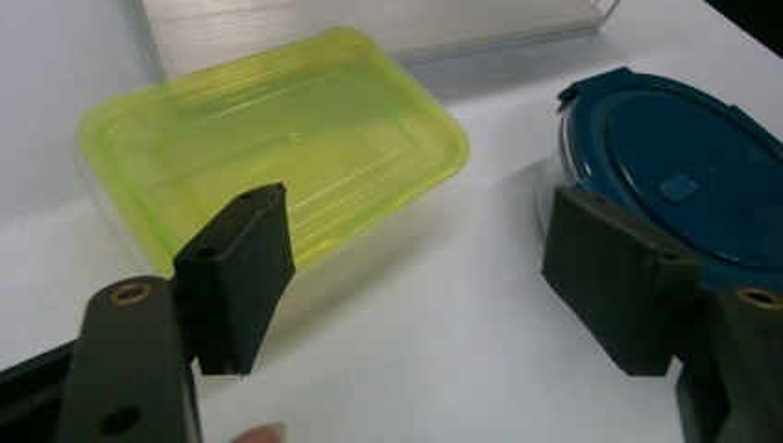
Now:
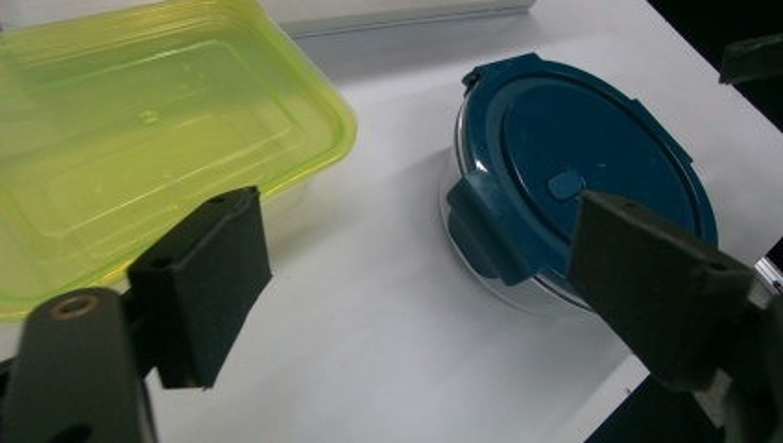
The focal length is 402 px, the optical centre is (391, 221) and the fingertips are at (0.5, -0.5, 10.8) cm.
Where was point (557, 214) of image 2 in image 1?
[672, 216]
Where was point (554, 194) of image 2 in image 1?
[667, 197]
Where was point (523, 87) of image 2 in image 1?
[621, 99]
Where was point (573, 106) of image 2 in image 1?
[672, 114]
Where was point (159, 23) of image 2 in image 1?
[291, 60]
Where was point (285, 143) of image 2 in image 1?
[405, 158]
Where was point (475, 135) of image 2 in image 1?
[583, 144]
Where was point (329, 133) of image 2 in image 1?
[443, 149]
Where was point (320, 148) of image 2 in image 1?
[437, 162]
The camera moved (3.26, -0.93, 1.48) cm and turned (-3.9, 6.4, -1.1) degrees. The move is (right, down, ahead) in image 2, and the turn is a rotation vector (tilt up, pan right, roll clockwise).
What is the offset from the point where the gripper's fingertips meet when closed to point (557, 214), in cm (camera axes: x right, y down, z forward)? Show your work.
Match in image 1: (672, 216)
Lens distortion: small
Corrected for the turn = (672, 216) rotated by (3.9, -6.4, 1.1) degrees = (611, 194)
Parallax in x = 611 - 557 = 54 px
Pixels from centre = 611 - 391 = 220 px
Depth = (focal length * move right - pixels from centre * move ahead) / parallax = (402 * 3.26 - 220 * 1.48) / 54 = (1310.52 - 325.6) / 54 = 984.92 / 54 = 18.2 cm
Right of the camera = (x - centre x) * depth / focal length = (557 - 391) * 18.2 / 402 = 7.5 cm
Down from the camera = (y - centre y) * depth / focal length = (214 - 221) * 18.2 / 402 = -0.3 cm
Offset = (right, down, depth) - fingertips = (7.5, -0.3, 18.2) - (0.5, -0.5, 10.8) = (7.0, 0.2, 7.4) cm
Is that point where the fingertips would close? no
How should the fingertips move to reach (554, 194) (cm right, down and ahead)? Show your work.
Match in image 1: (667, 197)
Lens distortion: small
Corrected for the turn = (667, 197) rotated by (3.9, -6.4, 1.1) degrees = (607, 176)
Parallax in x = 607 - 554 = 53 px
Pixels from centre = 607 - 391 = 216 px
Depth = (focal length * move right - pixels from centre * move ahead) / parallax = (402 * 3.26 - 216 * 1.48) / 53 = (1310.52 - 319.68) / 53 = 990.84 / 53 = 18.7 cm
Right of the camera = (x - centre x) * depth / focal length = (554 - 391) * 18.7 / 402 = 7.6 cm
Down from the camera = (y - centre y) * depth / focal length = (194 - 221) * 18.7 / 402 = -1.3 cm
Offset = (right, down, depth) - fingertips = (7.6, -1.3, 18.7) - (0.5, -0.5, 10.8) = (7.1, -0.8, 7.9) cm
Is that point where the fingertips would close? no
